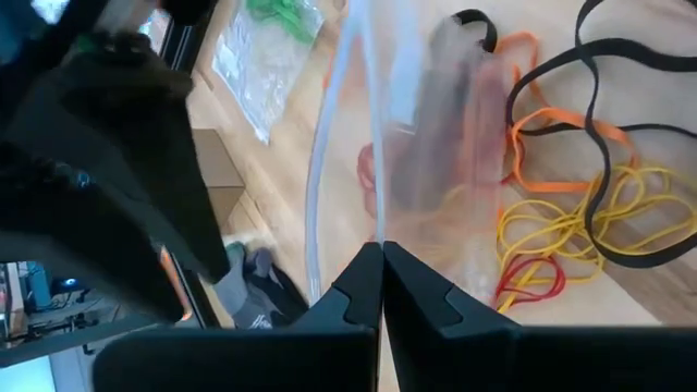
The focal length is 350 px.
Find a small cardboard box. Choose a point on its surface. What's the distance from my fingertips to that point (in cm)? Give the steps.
Where the fingertips would meet: pixel (383, 260), depth ≈ 11.0 cm
Small cardboard box: pixel (219, 172), depth ≈ 43.0 cm
Forward = object depth − fingertip depth = 43.0 − 11.0 = 32.0 cm
Right of the fingertips ≈ -17.1 cm
Down from the fingertips ≈ -5.2 cm
Straight-line distance = √(forward² + right² + down²) = √(32.0² + (-17.1)² + (-5.2)²) = 36.7 cm
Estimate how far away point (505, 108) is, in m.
0.233
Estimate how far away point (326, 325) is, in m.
0.059
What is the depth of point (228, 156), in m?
0.457
